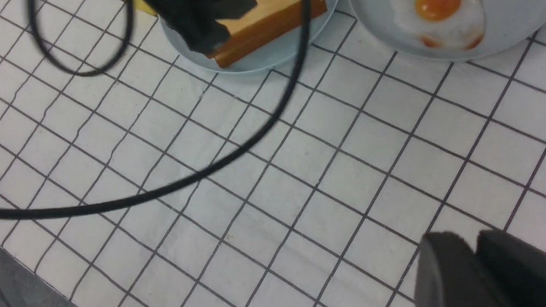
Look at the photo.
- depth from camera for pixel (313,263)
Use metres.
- 0.413 metres.
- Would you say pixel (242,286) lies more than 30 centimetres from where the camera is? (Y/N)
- Y.
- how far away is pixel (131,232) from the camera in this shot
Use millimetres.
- 459 millimetres.
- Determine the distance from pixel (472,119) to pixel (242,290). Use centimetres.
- 23.9 centimetres.
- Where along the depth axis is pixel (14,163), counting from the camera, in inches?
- 20.3 inches.
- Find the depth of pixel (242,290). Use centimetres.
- 42.0 centimetres.
